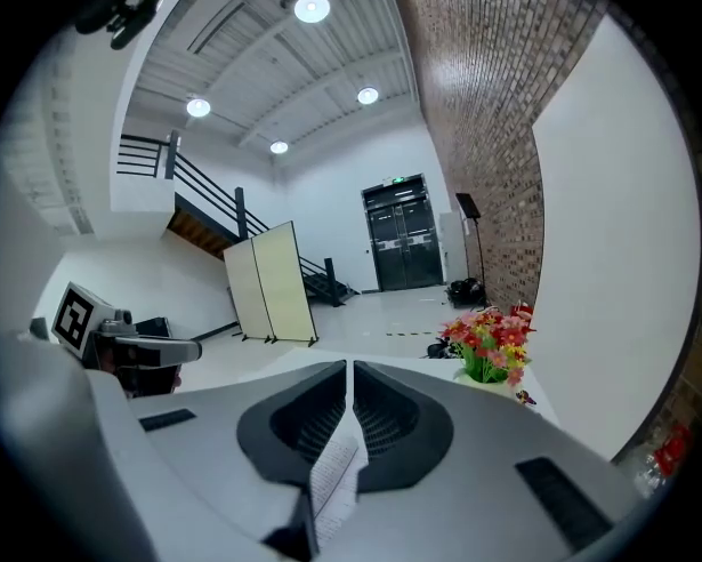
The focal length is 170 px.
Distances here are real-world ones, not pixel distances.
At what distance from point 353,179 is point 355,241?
201.7 centimetres

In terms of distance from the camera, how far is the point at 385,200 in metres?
4.930

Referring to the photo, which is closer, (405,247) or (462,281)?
(462,281)

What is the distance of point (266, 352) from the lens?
2447 millimetres

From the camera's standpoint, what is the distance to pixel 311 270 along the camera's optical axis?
5361 millimetres

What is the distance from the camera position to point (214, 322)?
3574mm

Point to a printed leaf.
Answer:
(333, 476)

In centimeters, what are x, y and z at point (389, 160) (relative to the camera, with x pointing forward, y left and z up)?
(453.2, -118.0, 365.5)

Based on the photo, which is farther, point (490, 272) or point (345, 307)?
point (345, 307)

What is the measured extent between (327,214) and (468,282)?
184.04 inches

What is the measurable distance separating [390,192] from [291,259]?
3971mm

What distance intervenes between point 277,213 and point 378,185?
3.624 m

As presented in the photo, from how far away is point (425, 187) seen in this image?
435.4 centimetres

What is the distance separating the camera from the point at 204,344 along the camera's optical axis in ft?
9.655

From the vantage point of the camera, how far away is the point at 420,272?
4909 millimetres

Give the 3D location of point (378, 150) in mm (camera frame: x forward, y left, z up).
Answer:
(4566, -856, 4069)

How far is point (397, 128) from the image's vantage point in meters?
4.191

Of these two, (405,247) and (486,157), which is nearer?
(486,157)
